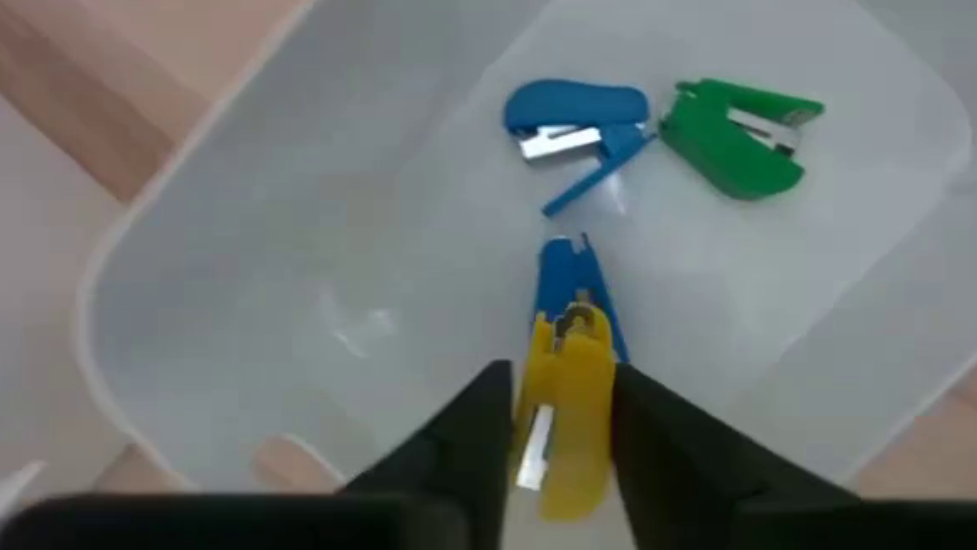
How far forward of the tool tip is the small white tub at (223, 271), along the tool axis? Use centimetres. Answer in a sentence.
Ignoring sideways offset, the small white tub at (223, 271) is ahead of the fingertips along the approach axis by 2.5 centimetres.
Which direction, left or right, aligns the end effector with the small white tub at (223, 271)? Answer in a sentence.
Relative to the gripper, the small white tub at (223, 271) is on the left.
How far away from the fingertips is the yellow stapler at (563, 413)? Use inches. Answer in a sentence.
From the fingertips, the distance to the yellow stapler at (563, 413) comes to 0.3 inches.
